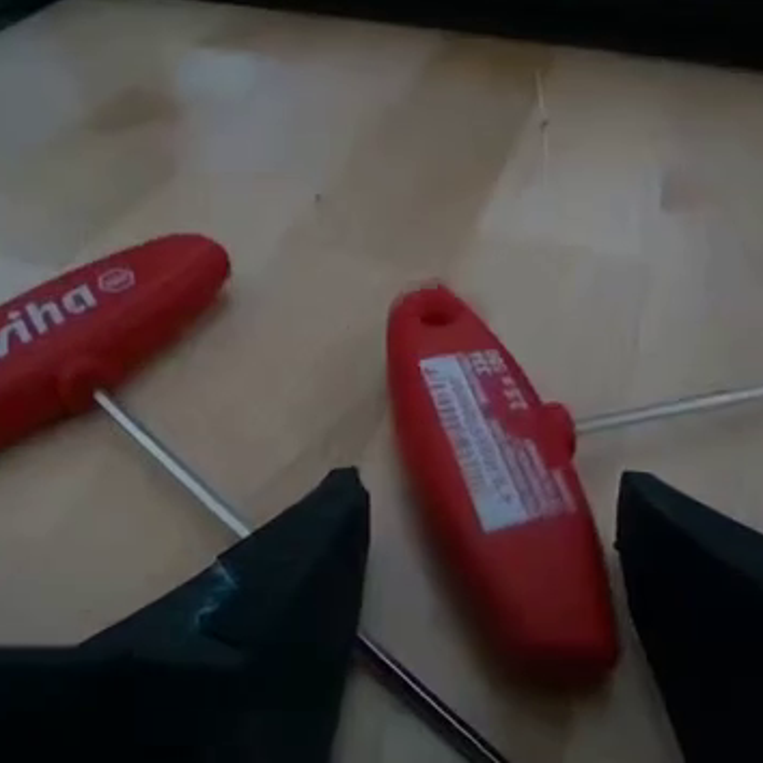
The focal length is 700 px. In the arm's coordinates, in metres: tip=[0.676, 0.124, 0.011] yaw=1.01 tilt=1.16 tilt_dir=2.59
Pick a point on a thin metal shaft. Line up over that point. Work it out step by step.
Thin metal shaft: at (393, 675)
Spot straight below the gripper: (494, 497)
Error right in the picture ≈ -0.015 m
Error up in the picture ≈ -0.023 m
Picture right, in the arm's axes = (cos(yaw), sin(yaw)) = (cos(1.01), sin(1.01)) = (0.532, 0.847)
Picture up, in the arm's axes = (-sin(yaw), cos(yaw)) = (-0.847, 0.532)
Move = error right · picture right + error up · picture up = -0.015 · (0.532, 0.847) + (-0.023) · (-0.847, 0.532) = (0.012, -0.025) m
Target = tip + move = (0.676, 0.124) + (0.012, -0.025) = (0.688, 0.099) m
Length of the move = √(0.012² + (-0.025)²) = 0.028 m
Lined up already (within 0.02 m)? 0.028 ≥ 0.02, so no
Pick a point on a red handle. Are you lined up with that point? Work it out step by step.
Red handle: at (11, 373)
Spot straight below the gripper: (494, 497)
Error right in the picture ≈ -0.084 m
Error up in the picture ≈ 0.023 m
Picture right, in the arm's axes = (cos(yaw), sin(yaw)) = (cos(1.01), sin(1.01)) = (0.532, 0.847)
Picture up, in the arm's axes = (-sin(yaw), cos(yaw)) = (-0.847, 0.532)
Move = error right · picture right + error up · picture up = -0.084 · (0.532, 0.847) + 0.023 · (-0.847, 0.532) = (-0.064, -0.059) m
Target = tip + move = (0.676, 0.124) + (-0.064, -0.059) = (0.612, 0.065) m
Length of the move = √((-0.064)² + (-0.059)²) = 0.087 m
Lined up (within 0.02 m)? 0.087 ≥ 0.02, so no
